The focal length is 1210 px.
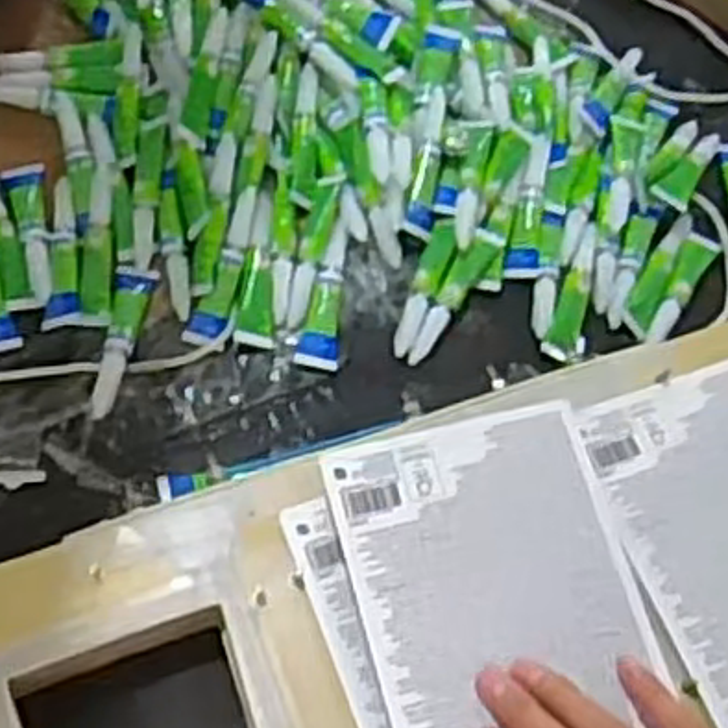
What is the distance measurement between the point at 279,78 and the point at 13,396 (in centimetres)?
21.3

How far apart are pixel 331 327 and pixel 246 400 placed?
5.5 centimetres

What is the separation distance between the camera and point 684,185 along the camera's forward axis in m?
0.65

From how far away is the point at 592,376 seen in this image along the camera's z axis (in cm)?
56.9

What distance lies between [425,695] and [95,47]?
369 millimetres

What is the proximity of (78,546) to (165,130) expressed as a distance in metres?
0.22

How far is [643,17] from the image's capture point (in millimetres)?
728

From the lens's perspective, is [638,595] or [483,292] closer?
[638,595]

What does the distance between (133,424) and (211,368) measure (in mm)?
46

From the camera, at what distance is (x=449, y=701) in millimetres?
479

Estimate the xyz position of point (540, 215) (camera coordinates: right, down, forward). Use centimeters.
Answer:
(9.3, -7.8, 63.4)

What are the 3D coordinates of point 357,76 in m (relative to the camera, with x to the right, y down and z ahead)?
(-0.003, -0.152, 0.631)

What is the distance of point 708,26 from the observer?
0.71 m

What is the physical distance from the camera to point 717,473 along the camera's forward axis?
55.2cm

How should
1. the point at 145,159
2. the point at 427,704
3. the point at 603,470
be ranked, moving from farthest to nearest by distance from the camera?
the point at 145,159
the point at 603,470
the point at 427,704

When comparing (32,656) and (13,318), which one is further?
(13,318)

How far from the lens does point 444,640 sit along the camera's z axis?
48.8cm

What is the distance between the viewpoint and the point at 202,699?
20.12 inches

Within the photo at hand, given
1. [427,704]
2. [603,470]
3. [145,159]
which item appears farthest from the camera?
[145,159]

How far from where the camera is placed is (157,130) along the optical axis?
608mm

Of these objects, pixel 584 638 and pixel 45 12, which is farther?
pixel 45 12

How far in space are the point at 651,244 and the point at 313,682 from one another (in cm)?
29.7

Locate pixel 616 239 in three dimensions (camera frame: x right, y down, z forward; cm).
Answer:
(13.2, -6.6, 63.5)
